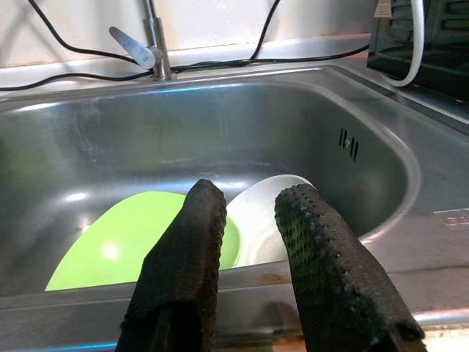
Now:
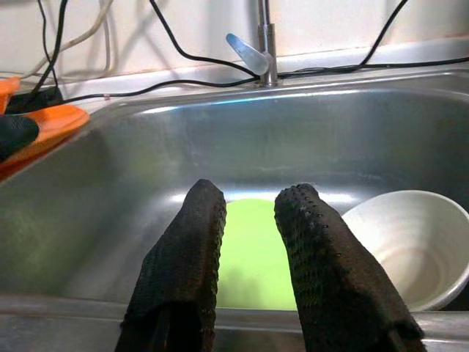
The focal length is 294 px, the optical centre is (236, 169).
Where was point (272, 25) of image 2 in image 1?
[159, 19]
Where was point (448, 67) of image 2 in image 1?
[320, 63]
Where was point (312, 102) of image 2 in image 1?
[202, 95]
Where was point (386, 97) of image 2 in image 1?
[267, 90]
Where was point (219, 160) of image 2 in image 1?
[118, 155]
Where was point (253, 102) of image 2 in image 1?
[146, 96]
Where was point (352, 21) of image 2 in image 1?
[240, 18]
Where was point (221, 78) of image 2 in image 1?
[117, 71]
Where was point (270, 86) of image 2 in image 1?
[164, 80]
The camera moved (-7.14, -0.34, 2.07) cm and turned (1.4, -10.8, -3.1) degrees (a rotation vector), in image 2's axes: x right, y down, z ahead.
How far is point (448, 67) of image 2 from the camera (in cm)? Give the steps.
Match in image 1: (320, 63)
Lens distortion: small
With the camera's turn undone = (320, 63) rotated by (-1.4, 10.8, 3.1) degrees = (389, 70)
Parallax in x = 389 - 448 = -59 px
Pixels from centre = 389 - 236 = 153 px
Depth = (focal length * move right - pixels from centre * move ahead) / parallax = (294 * (-7.14) - 153 * 2.07) / (-59) = (-2099.16 - 316.71) / (-59) = -2415.87 / (-59) = 40.9 cm
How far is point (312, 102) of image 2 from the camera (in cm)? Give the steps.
Match in image 1: (202, 95)
Lens distortion: small
With the camera's turn undone = (202, 95) rotated by (-1.4, 10.8, 3.1) degrees = (261, 103)
Parallax in x = 261 - 312 = -51 px
Pixels from centre = 261 - 236 = 25 px
Depth = (focal length * move right - pixels from centre * move ahead) / parallax = (294 * (-7.14) - 25 * 2.07) / (-51) = (-2099.16 - 51.75) / (-51) = -2150.91 / (-51) = 42.2 cm
